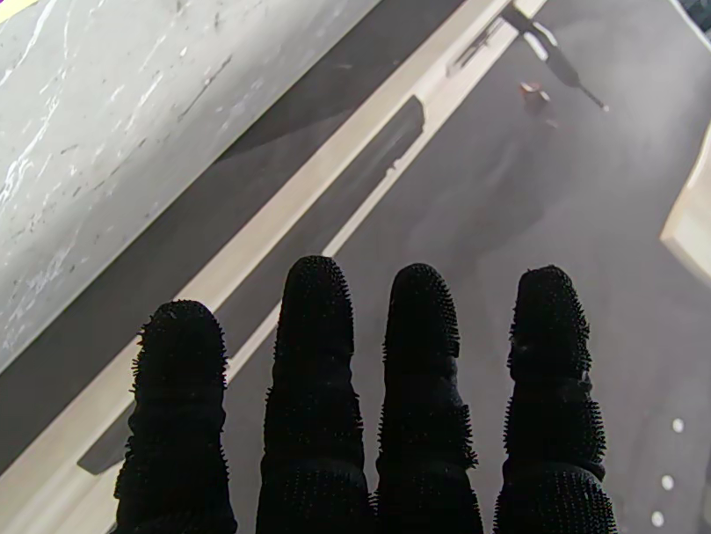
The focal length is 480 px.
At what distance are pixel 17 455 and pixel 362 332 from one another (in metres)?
0.341

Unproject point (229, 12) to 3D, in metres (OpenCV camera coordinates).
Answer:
(-0.093, -0.193, 0.383)

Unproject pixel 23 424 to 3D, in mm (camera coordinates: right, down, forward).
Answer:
(-288, 139, 461)

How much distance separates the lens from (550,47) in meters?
0.813

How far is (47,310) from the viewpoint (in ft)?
1.531

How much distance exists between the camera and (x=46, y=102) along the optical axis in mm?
287

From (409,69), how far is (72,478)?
64.2 cm

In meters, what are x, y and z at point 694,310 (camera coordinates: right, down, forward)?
(0.590, 0.076, 0.761)

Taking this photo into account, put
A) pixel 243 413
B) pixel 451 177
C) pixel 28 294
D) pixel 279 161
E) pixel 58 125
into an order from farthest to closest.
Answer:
1. pixel 451 177
2. pixel 279 161
3. pixel 243 413
4. pixel 28 294
5. pixel 58 125

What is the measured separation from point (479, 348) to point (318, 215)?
0.906ft

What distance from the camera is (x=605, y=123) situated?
80.7cm

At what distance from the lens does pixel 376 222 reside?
2.105 ft

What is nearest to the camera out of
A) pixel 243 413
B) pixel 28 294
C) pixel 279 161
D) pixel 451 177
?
pixel 28 294

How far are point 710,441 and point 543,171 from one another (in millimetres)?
513

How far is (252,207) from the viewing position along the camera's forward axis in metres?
0.597

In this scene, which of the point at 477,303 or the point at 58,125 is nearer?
the point at 58,125

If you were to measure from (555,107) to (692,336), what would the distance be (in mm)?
455

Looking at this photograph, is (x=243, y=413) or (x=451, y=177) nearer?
(x=243, y=413)

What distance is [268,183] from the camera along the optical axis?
2.005ft

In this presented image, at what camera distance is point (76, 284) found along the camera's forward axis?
485mm

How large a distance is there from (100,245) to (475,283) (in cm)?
44.0

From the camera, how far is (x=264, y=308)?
0.568 metres

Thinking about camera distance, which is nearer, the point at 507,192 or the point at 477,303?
the point at 477,303
